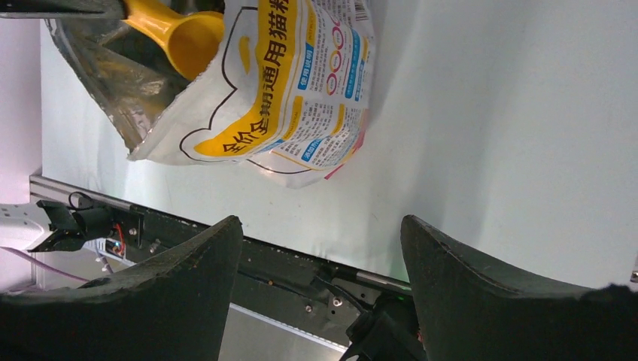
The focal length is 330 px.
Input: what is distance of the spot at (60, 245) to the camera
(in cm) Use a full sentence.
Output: In camera coordinates, the spot at (60, 245) has a depth of 56.6 cm.
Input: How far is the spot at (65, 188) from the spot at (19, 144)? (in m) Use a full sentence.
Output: Measured point to point, the spot at (65, 188) and the spot at (19, 144) are 0.166 m apart.
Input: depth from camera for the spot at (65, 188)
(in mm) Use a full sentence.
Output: Along the camera's viewing axis, the spot at (65, 188) is 744 mm out.
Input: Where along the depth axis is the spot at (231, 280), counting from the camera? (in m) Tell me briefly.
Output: The spot at (231, 280) sits 0.132 m from the camera.
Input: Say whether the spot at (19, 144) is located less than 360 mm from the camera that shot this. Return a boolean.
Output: False
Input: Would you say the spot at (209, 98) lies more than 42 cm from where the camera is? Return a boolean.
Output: False
